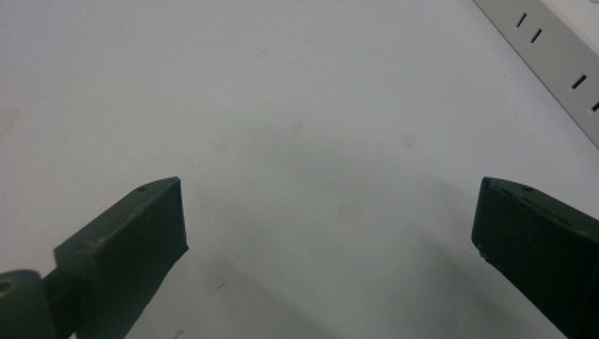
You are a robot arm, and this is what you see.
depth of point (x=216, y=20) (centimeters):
18.3
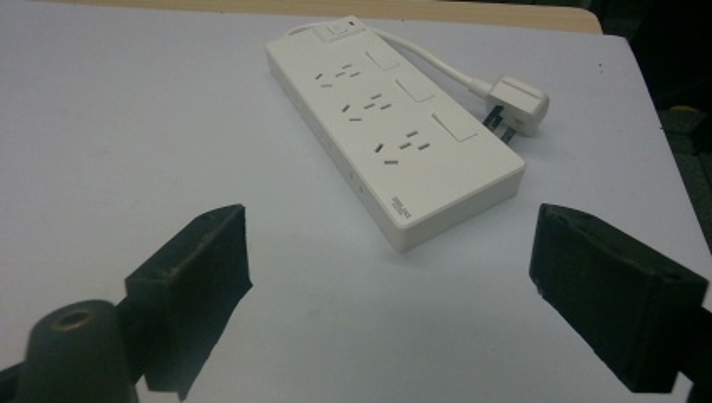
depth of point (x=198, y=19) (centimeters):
39.7
